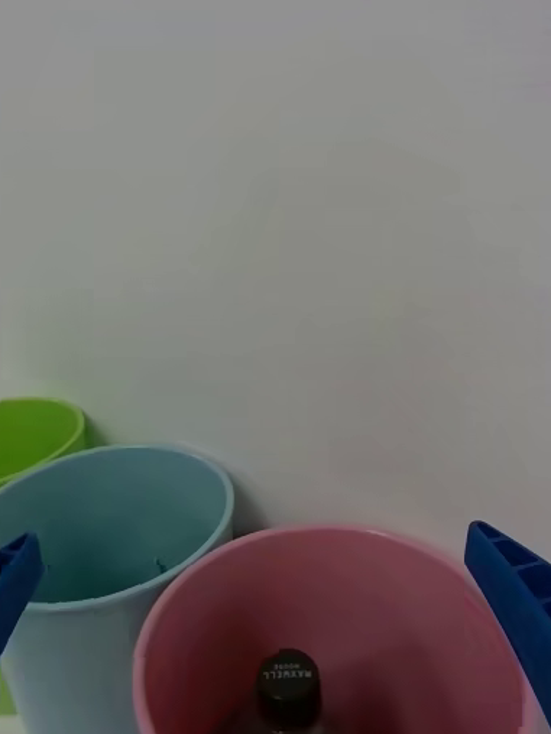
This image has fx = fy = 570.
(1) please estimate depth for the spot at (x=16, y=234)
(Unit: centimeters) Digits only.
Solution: 46.5
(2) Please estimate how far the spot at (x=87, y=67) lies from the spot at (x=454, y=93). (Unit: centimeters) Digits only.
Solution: 23.9
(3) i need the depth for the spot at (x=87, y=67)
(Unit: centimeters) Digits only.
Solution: 35.4
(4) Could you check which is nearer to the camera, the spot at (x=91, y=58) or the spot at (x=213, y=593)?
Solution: spot at (x=213, y=593)
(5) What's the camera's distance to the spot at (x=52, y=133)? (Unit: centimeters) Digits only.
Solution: 39.5
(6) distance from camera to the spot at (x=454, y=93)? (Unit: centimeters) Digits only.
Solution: 23.1
